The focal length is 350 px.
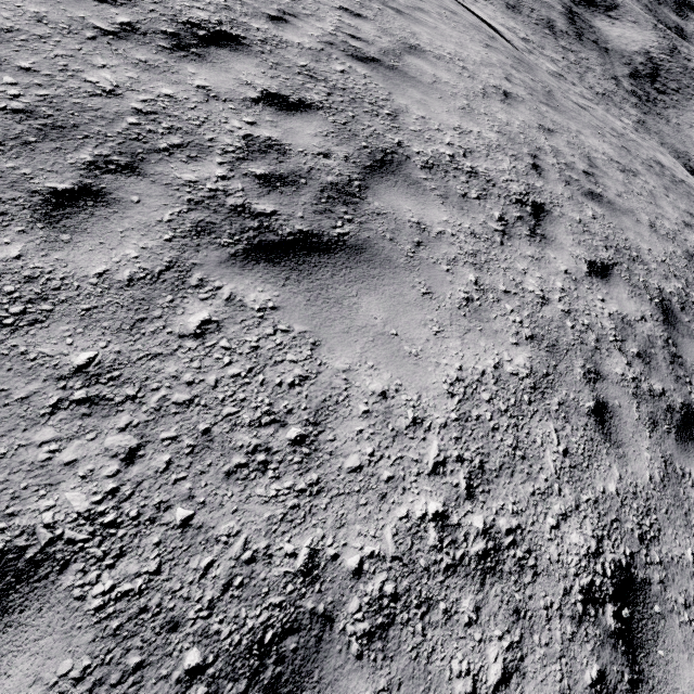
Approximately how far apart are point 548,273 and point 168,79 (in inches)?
160

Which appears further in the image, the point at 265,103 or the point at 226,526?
the point at 265,103

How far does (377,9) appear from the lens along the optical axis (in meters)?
6.75

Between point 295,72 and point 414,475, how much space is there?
4.32 m

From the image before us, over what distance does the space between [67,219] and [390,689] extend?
289 cm

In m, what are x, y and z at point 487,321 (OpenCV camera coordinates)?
(1.20, -0.22, 2.96)

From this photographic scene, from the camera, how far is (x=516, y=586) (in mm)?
1907

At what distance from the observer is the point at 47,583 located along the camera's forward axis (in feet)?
4.19

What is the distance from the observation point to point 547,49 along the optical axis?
127 feet

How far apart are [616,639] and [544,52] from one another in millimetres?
51543

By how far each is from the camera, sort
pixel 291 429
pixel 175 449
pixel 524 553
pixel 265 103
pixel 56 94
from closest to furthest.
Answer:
pixel 175 449
pixel 291 429
pixel 524 553
pixel 56 94
pixel 265 103

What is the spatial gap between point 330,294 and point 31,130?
2.16 metres

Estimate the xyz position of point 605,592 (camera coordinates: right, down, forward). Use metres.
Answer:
(1.55, 1.47, 2.08)

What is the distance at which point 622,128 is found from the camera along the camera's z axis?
16.7 m

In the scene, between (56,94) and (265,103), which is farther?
(265,103)

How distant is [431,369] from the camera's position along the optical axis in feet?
8.09

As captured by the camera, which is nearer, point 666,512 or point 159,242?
point 159,242

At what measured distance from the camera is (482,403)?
247 centimetres

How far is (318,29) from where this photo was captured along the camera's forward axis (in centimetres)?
478

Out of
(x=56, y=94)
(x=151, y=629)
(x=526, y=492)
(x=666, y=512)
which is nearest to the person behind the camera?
(x=151, y=629)

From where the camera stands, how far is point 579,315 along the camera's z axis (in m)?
3.56

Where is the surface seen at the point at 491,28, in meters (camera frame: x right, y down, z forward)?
(7.97, -17.53, 19.11)

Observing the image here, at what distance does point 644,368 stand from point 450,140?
3.49m
